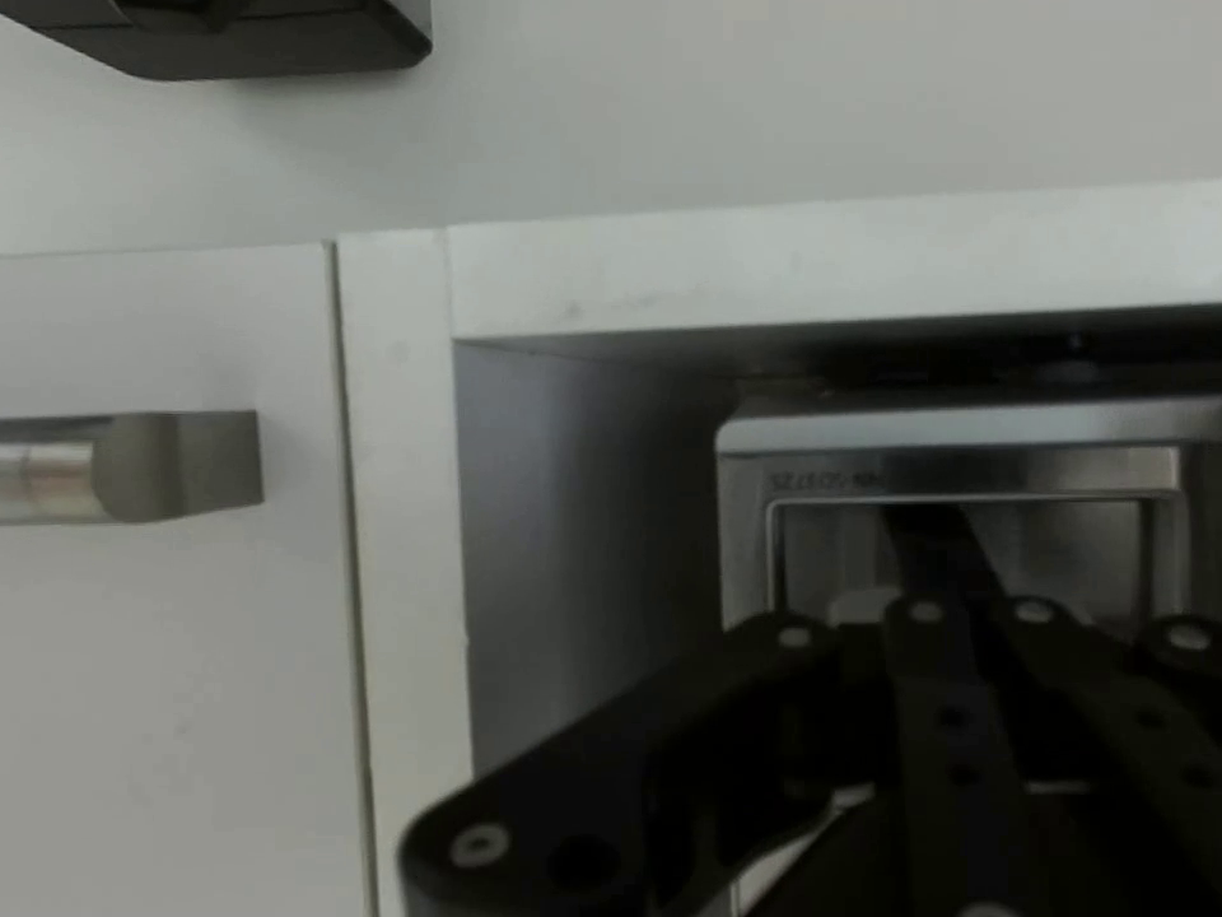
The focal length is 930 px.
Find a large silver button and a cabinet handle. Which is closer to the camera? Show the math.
Large silver button: at (1080, 553), depth ≈ 15.6 cm
Cabinet handle: at (94, 470), depth ≈ 13.0 cm
Compare the depths: 13.0 < 15.6
Closer: cabinet handle
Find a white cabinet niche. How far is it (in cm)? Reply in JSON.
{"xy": [527, 534], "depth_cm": 19.0}
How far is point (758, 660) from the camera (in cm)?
11.3
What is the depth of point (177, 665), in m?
0.17
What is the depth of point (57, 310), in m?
0.16
